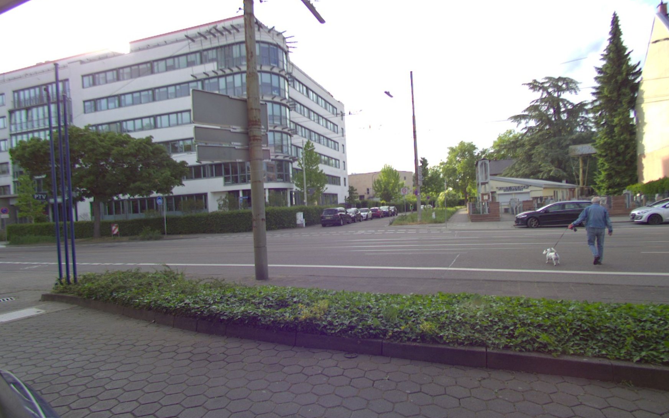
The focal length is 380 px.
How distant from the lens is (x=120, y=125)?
46.8m

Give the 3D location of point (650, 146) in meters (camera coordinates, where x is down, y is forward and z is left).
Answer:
(-5.49, 34.40, -28.56)

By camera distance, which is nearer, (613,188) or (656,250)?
(656,250)

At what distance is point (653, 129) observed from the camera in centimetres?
3343

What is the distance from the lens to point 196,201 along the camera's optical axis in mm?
49435

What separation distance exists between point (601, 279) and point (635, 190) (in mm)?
34546

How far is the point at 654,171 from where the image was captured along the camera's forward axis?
111 feet

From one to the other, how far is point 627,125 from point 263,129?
42.0 m

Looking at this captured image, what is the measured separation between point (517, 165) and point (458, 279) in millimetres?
73939

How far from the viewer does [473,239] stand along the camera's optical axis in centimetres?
1675

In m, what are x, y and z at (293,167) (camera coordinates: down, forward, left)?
(-5.40, 51.31, 5.48)

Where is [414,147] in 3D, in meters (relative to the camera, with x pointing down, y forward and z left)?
(-4.73, 30.47, -6.38)

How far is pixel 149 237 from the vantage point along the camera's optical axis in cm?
3086

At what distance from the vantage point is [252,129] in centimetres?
927

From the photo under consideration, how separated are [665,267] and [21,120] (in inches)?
2626

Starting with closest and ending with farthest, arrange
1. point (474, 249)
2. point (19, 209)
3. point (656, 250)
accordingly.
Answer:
point (656, 250)
point (474, 249)
point (19, 209)

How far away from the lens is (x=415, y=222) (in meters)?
31.4

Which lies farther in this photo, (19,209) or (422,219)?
(19,209)

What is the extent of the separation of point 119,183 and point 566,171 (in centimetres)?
7205

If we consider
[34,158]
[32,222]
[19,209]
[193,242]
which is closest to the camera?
[193,242]

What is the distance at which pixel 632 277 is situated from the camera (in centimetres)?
806

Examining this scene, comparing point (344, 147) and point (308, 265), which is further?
point (344, 147)

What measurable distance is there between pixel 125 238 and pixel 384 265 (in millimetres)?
32464
